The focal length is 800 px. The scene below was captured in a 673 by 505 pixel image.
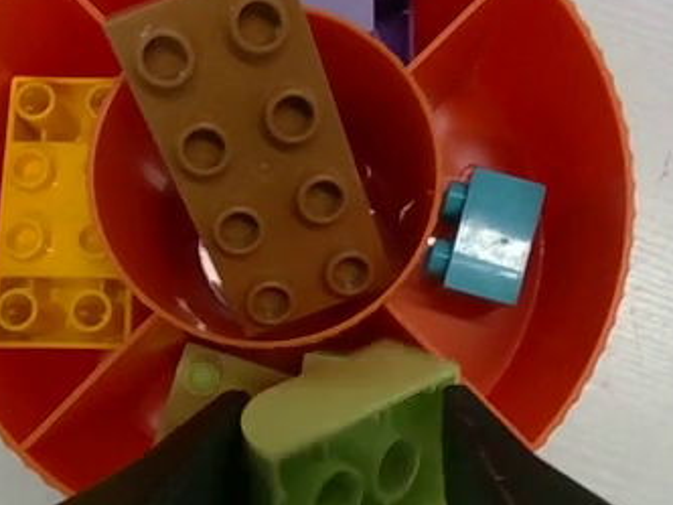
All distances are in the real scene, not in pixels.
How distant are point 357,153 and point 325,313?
35 mm

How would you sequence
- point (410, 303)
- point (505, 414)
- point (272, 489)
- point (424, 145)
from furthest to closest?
point (410, 303), point (505, 414), point (424, 145), point (272, 489)

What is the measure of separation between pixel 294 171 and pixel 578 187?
0.08 metres

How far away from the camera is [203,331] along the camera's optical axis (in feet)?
0.46

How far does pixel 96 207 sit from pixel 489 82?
0.375 ft

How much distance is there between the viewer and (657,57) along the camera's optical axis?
0.866 feet

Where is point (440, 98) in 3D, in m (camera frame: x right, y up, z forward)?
(0.028, 0.041, 0.219)

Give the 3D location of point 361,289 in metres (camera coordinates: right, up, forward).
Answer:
(0.005, -0.007, 0.151)

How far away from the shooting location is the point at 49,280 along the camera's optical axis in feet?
0.59

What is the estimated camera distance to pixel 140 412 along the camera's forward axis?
207 mm

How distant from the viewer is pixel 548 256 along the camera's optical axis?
0.668ft

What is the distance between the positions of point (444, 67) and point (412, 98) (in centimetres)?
5.0

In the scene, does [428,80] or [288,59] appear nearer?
[288,59]

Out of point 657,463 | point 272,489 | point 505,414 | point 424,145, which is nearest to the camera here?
point 272,489

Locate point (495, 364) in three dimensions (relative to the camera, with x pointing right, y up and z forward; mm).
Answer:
(45, -31, 222)

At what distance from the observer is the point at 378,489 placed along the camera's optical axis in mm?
137

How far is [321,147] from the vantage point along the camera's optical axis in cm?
14.4

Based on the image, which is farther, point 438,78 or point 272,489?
point 438,78

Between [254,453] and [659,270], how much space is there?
17.7 cm

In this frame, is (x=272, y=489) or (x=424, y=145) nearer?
(x=272, y=489)

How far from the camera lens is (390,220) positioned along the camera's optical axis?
0.16 metres

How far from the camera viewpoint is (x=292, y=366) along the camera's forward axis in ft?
0.54

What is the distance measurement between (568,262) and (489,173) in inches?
1.17
